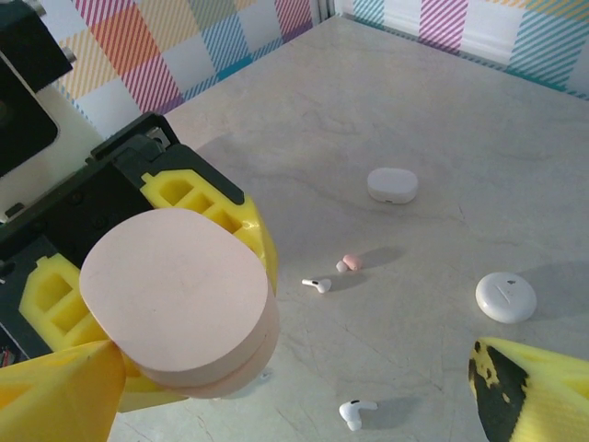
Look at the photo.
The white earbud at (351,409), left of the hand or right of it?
Hmm, right.

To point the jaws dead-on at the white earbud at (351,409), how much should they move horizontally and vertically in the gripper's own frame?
Move 2.0 inches to the right and 8.1 inches down.

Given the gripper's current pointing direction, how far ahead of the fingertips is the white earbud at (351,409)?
Looks like 5.4 inches.

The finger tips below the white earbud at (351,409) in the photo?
No.

